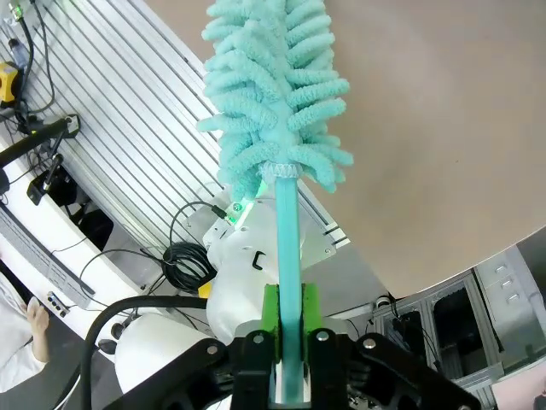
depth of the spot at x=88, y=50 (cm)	47.2
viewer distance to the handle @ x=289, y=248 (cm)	12.2
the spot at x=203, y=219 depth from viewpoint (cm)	62.7
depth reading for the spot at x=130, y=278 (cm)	70.6
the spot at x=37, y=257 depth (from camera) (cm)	69.6
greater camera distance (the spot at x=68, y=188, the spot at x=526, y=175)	spot at x=68, y=188
